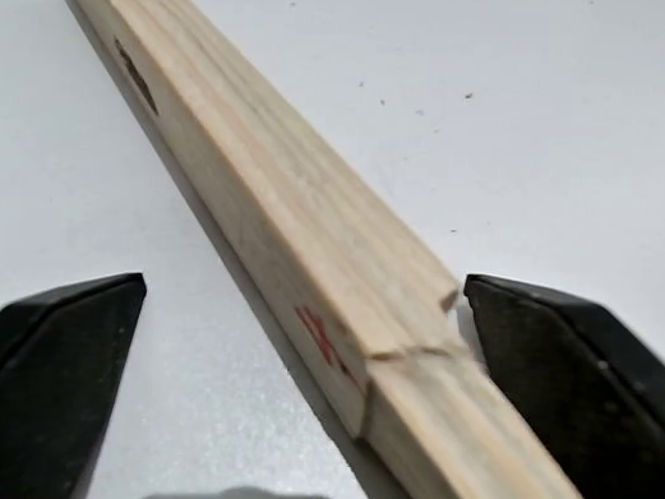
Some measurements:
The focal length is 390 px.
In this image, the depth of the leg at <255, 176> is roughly 7.8 cm.
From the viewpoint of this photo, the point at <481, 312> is 9.1 cm away.
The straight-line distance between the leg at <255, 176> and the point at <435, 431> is 5.6 cm.
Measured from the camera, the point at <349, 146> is 12.9 cm away.
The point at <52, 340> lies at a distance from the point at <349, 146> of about 9.9 cm.
